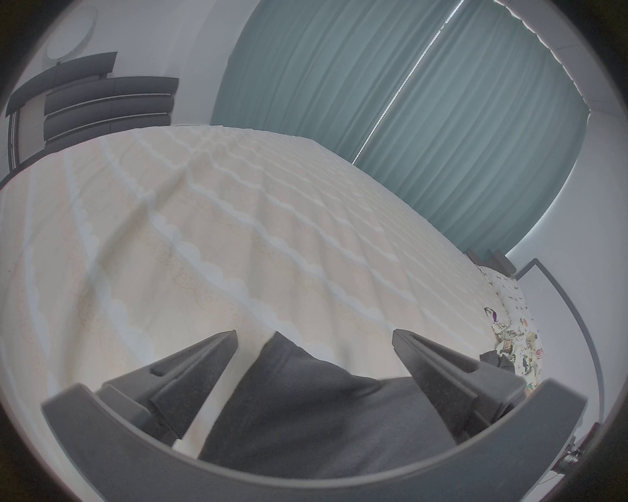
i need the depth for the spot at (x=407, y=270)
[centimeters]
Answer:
30.6 centimeters
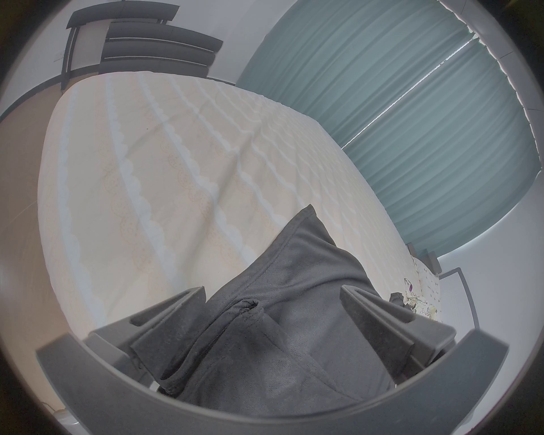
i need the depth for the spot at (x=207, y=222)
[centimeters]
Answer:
14.9 centimeters
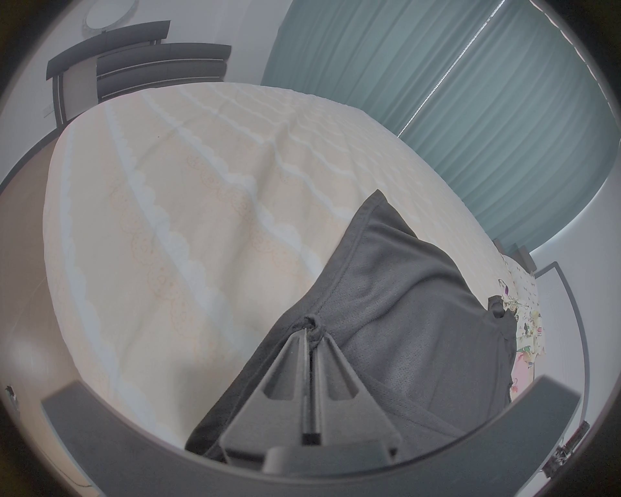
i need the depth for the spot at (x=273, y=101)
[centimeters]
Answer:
33.8 centimeters
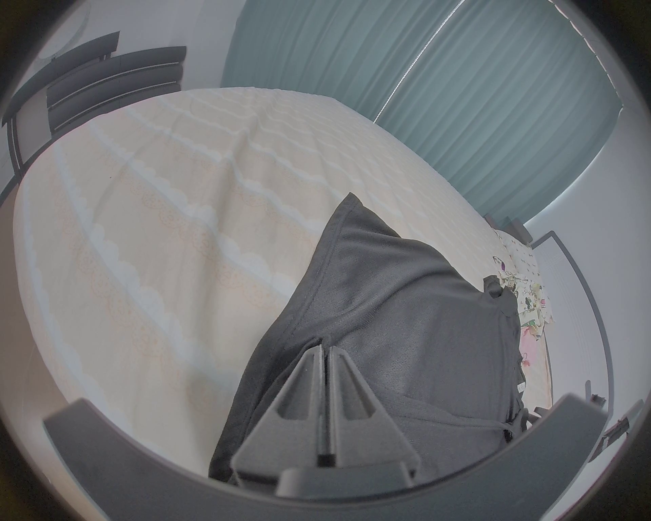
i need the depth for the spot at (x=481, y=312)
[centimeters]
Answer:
23.5 centimeters
